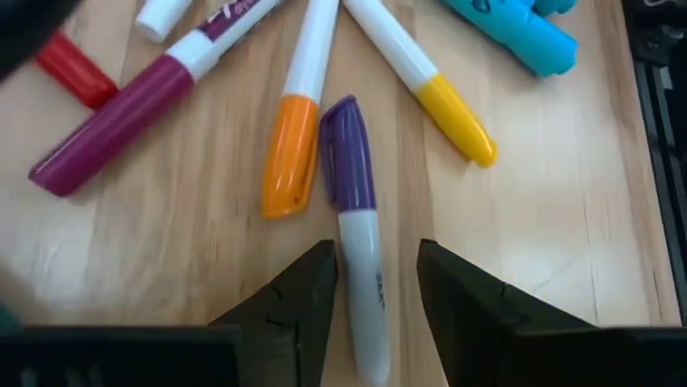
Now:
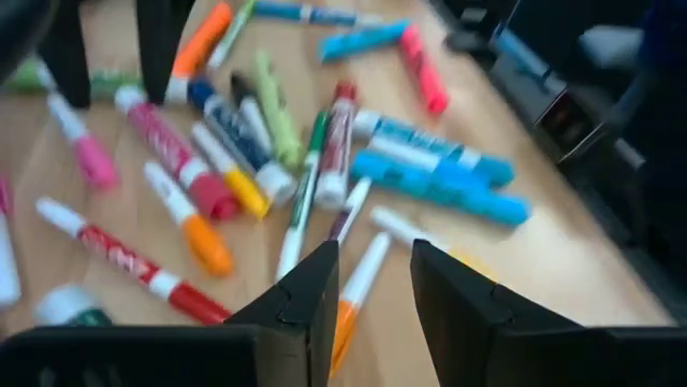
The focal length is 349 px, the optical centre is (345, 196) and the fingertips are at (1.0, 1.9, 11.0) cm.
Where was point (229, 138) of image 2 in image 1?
out of view
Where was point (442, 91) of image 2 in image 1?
out of view
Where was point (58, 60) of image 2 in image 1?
out of view
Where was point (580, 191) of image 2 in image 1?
[639, 67]
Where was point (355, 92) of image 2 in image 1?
out of view
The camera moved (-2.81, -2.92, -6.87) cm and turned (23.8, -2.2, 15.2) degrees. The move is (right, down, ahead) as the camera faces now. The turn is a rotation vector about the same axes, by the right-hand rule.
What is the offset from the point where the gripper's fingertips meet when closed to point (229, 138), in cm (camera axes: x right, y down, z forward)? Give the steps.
In image 1: out of view, so can't triangulate
Depth: about 22.1 cm
Right of the camera = (x - centre x) * depth / focal length = (229 - 345) * 22.1 / 349 = -7.3 cm
Down from the camera = (y - centre y) * depth / focal length = (138 - 196) * 22.1 / 349 = -3.7 cm
From the fingertips = (right, down, depth) - fingertips = (-7.3, -3.7, 22.1) - (1.0, 1.9, 11.0) = (-8.3, -5.6, 11.1) cm
If I closed now, would that point be between the fingertips? no
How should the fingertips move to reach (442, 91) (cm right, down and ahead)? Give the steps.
In image 1: out of view, so can't triangulate
Depth: about 29.8 cm
Right of the camera = (x - centre x) * depth / focal length = (442 - 345) * 29.8 / 349 = 8.3 cm
Down from the camera = (y - centre y) * depth / focal length = (91 - 196) * 29.8 / 349 = -9.0 cm
From the fingertips = (right, down, depth) - fingertips = (8.3, -9.0, 29.8) - (1.0, 1.9, 11.0) = (7.3, -10.9, 18.8) cm
If I closed now, would that point be between the fingertips? no
